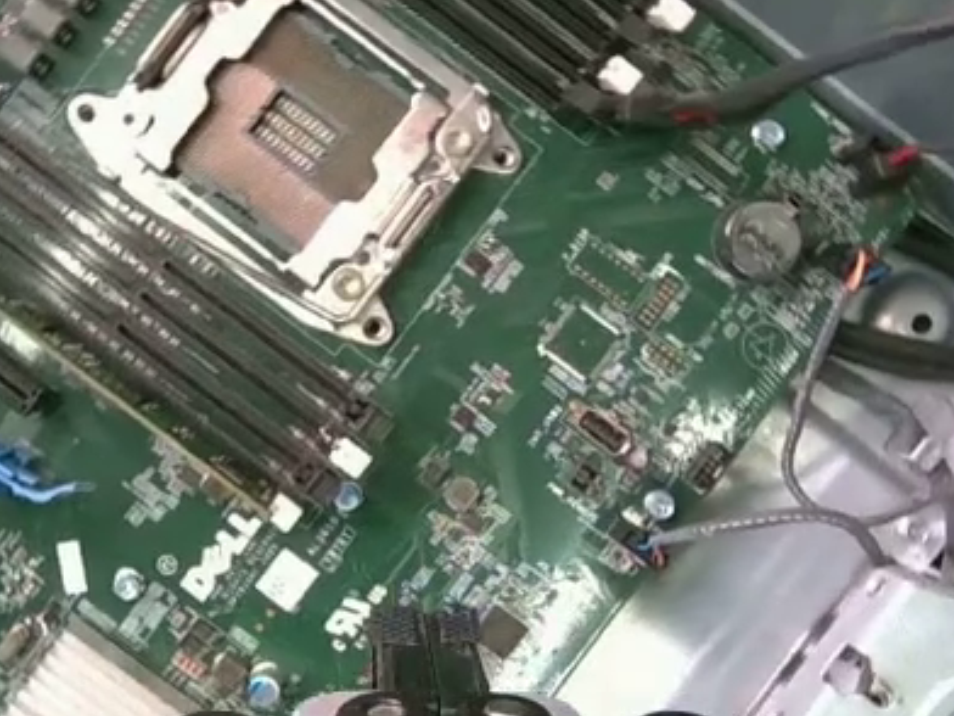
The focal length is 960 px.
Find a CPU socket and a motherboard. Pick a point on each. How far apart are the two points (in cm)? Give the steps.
CPU socket: at (288, 127), depth ≈ 25.1 cm
Motherboard: at (147, 278), depth ≈ 25.1 cm
Difference across the image ≈ 5.4 cm
Depth difference = 25.1 − 25.1 = 0.0 cm
Distance = √(difference across the image² + depth difference²) = √(5.4² + 0.0²) = 5.4 cm
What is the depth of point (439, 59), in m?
0.250
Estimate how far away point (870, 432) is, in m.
0.269
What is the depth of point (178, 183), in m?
0.248
